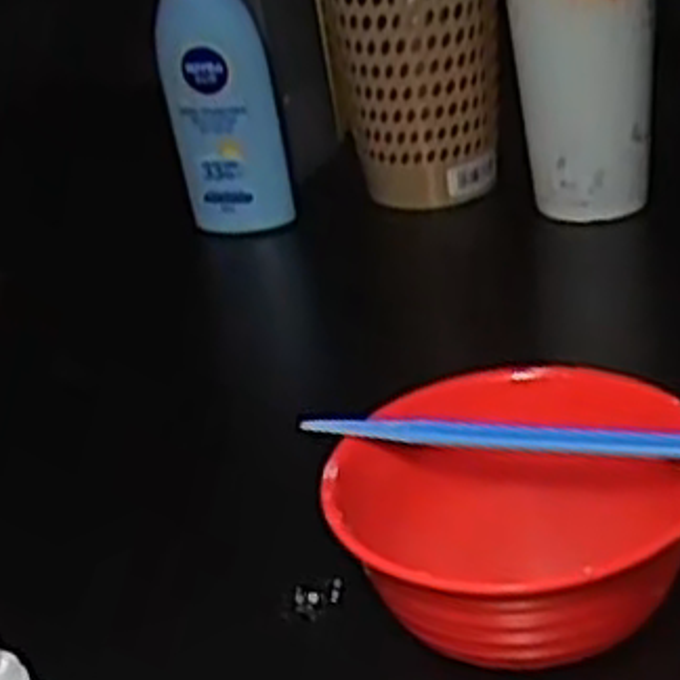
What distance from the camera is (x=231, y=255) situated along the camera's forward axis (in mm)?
701

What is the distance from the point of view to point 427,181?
2.244 feet

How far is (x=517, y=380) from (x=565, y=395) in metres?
0.016

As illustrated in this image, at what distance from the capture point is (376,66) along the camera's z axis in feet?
2.158

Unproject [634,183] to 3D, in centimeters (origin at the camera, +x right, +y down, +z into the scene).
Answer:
(14.2, -7.5, 64.5)

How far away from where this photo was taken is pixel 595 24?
60.2 centimetres

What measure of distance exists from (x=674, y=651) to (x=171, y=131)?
1.313 ft

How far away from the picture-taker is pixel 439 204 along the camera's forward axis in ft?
2.259

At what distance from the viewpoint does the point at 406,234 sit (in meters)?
0.699

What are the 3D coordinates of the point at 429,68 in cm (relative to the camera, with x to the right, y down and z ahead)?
(4.4, -12.8, 65.5)

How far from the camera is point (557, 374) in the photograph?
41.6cm

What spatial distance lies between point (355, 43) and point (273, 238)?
0.106 meters

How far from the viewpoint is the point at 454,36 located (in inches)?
25.66

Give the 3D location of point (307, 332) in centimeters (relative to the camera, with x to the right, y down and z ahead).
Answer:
(-1.6, -0.3, 70.5)

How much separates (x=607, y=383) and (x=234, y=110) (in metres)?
0.313

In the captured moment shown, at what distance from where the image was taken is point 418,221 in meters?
0.693
